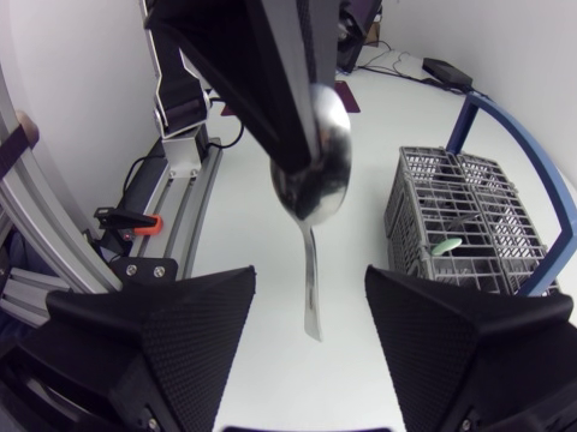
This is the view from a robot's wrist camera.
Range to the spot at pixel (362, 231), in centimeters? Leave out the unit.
37.0
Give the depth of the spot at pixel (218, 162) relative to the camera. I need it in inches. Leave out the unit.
18.8
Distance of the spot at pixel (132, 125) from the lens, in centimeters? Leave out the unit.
134.9
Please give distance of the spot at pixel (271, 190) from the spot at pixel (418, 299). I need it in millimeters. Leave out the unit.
384
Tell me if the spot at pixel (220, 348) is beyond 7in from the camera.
no
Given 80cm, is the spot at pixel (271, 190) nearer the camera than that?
yes
